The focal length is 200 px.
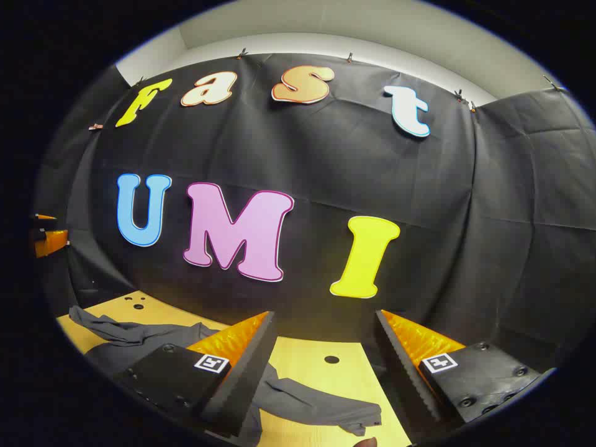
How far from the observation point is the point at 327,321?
2.054ft

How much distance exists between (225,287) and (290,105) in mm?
731

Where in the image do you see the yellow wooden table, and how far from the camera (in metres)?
(321, 372), 0.462 metres

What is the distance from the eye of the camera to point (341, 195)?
57.4 cm

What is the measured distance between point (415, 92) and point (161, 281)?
1.38m

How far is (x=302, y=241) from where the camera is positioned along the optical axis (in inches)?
22.96

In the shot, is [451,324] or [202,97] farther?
[202,97]

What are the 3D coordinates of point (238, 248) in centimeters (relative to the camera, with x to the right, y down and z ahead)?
(-18.7, 8.7, 59.4)

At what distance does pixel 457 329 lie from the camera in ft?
1.48

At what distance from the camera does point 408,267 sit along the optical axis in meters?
0.58

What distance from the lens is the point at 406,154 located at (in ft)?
1.87

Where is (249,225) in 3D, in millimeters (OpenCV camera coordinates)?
(-145, 7, 584)

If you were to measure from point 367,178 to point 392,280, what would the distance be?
0.39m

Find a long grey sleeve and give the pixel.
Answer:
[321,406]

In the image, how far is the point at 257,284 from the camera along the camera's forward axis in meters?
0.61

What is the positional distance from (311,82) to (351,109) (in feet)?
0.67

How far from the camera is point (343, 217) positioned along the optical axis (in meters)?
0.58
